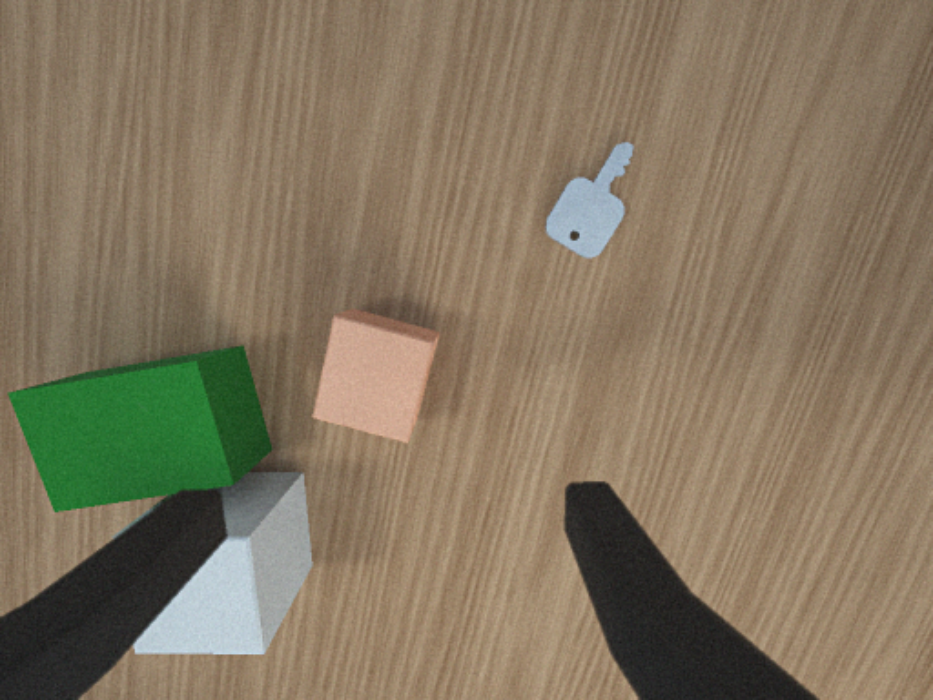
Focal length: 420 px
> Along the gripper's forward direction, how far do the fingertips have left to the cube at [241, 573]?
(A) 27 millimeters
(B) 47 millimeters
(B)
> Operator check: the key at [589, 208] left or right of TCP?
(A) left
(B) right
(B)
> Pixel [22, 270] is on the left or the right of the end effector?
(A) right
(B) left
(B)
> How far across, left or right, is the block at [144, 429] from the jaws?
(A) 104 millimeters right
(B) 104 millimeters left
(B)
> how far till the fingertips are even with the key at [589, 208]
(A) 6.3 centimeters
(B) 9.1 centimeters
(B)
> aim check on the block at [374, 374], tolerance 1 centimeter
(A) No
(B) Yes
(A)
